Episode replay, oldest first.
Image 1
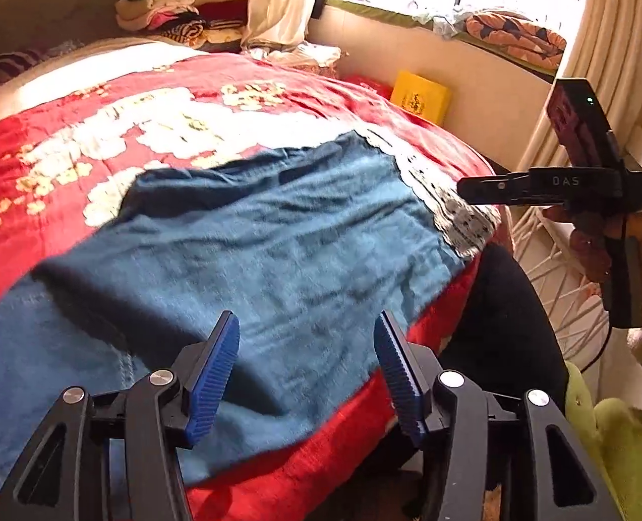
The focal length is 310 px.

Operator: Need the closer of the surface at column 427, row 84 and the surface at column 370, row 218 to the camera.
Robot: That's the surface at column 370, row 218.
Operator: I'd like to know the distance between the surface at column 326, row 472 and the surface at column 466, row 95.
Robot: About 167.4 cm apart.
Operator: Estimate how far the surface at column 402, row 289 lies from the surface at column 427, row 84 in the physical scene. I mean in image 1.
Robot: Close to 145.1 cm.
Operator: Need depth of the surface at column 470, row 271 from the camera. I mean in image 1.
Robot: Somewhere near 28.2 cm.
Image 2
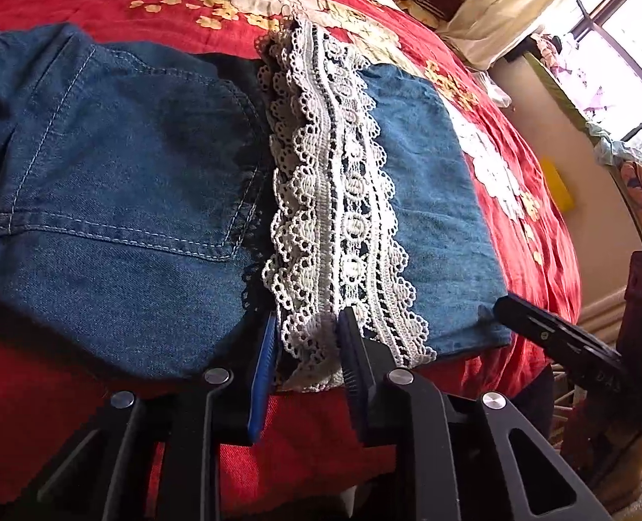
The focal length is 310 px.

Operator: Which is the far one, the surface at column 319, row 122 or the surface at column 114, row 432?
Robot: Looks like the surface at column 319, row 122.
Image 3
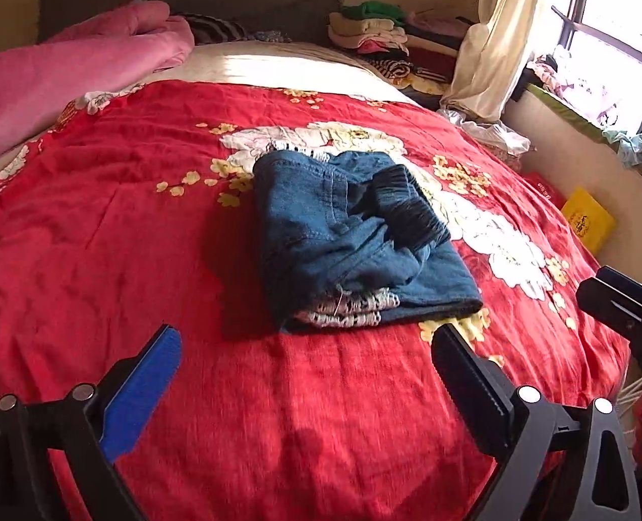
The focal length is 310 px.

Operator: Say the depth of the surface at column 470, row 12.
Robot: Its depth is about 147.9 cm.
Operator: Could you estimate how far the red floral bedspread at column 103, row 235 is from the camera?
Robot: 23.1 cm or so.
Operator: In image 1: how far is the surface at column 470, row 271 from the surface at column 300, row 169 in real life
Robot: Close to 19.1 cm.
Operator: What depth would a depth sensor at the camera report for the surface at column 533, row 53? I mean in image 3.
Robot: 136.2 cm, roughly.
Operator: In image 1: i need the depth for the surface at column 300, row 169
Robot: The surface at column 300, row 169 sits about 26.9 cm away.
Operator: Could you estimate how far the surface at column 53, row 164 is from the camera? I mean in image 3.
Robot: 26.2 cm from the camera.
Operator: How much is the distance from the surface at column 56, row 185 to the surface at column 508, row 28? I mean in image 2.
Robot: That's roughly 202.0 cm.
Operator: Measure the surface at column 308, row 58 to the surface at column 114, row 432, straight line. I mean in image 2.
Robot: Estimated: 18.5 cm.
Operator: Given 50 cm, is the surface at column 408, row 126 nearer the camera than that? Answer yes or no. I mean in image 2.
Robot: yes
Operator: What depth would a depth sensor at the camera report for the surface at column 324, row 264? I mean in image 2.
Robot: Maybe 12.3 cm.
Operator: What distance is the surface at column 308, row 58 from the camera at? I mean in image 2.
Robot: Maybe 14.7 cm.
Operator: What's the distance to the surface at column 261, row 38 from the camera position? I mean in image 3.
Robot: The surface at column 261, row 38 sits about 146.0 cm away.
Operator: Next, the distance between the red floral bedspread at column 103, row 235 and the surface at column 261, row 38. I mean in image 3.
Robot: I get 178.5 cm.
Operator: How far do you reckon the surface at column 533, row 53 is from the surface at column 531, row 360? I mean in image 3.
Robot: It's about 223.5 cm.
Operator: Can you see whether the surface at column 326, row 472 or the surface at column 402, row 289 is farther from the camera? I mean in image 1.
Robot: The surface at column 402, row 289 is the farther one.
